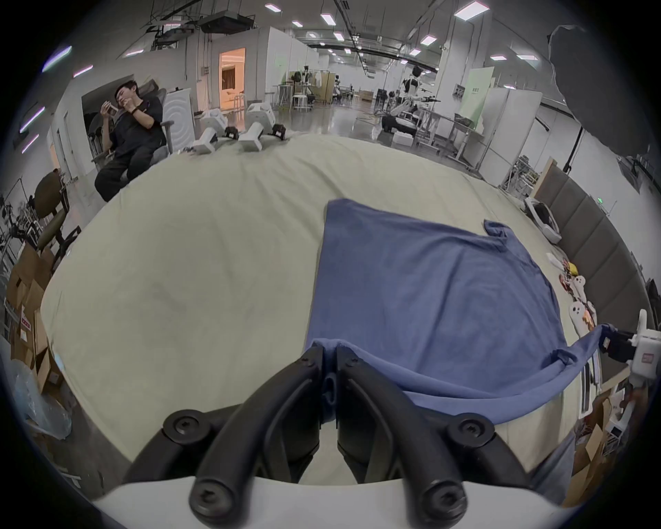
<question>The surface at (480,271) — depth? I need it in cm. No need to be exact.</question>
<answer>33 cm</answer>
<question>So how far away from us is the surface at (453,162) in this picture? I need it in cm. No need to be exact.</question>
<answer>280 cm</answer>
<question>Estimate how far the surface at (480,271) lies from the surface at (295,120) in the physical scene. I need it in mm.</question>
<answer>4402 mm</answer>
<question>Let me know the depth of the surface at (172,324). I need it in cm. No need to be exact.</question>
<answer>20 cm</answer>
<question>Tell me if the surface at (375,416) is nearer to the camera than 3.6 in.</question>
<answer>Yes</answer>
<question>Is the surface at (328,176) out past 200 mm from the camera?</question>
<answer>Yes</answer>
